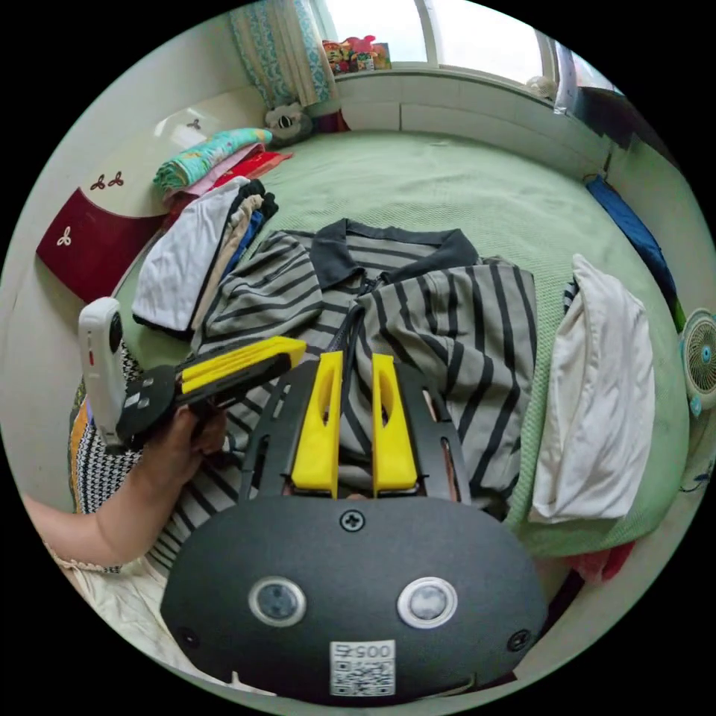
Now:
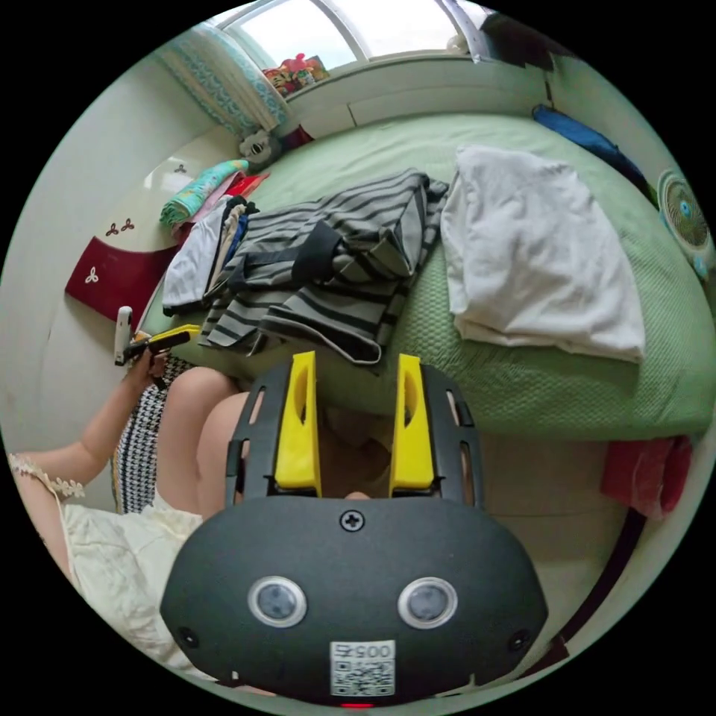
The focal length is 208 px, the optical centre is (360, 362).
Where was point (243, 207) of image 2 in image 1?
[259, 200]
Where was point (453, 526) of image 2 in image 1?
on the gripper
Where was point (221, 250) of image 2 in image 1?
[219, 259]
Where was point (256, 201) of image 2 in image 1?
[275, 190]
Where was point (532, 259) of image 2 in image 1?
[604, 461]
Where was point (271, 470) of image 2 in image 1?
on the gripper
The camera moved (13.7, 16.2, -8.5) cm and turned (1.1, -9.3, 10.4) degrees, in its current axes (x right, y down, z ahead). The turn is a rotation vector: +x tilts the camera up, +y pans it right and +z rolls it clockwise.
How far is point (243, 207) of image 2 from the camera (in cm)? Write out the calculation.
In image 1: (259, 200)
Lens distortion: too large to triangulate
Depth ≈ 47.8 cm
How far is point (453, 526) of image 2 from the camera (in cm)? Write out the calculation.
In image 1: it moves with the camera, so can't triangulate
Depth ≈ 4.2 cm
